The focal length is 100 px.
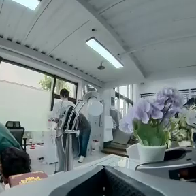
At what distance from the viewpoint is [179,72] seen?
2.760 m

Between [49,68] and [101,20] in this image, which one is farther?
[49,68]

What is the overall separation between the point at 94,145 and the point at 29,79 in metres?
2.769

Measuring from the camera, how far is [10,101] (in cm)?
215.2

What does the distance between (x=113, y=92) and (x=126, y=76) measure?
111.6 centimetres

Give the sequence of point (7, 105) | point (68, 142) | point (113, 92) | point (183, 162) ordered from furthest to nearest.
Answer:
point (113, 92), point (7, 105), point (68, 142), point (183, 162)

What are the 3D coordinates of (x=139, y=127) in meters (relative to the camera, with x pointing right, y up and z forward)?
(0.074, -0.051, 0.167)

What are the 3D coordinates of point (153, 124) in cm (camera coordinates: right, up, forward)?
(9.8, -4.4, 16.3)

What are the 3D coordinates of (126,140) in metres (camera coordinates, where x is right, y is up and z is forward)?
(1.105, -1.606, 3.581)

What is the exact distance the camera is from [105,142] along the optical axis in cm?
375.5

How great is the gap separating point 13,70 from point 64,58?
1431 mm

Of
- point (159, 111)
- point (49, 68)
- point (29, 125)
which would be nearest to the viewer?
point (159, 111)

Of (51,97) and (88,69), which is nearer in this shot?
(51,97)

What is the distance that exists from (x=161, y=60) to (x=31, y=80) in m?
3.683

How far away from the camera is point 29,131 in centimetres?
241.7

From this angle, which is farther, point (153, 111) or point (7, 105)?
point (7, 105)

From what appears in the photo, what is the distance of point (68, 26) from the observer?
1.829 metres

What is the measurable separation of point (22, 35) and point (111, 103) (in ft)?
12.646

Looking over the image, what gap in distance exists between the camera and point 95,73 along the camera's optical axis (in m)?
3.824

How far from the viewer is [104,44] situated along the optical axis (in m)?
2.313

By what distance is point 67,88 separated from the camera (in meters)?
3.561

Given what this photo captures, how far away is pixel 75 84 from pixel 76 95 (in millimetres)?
426

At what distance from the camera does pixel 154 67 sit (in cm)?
303.1
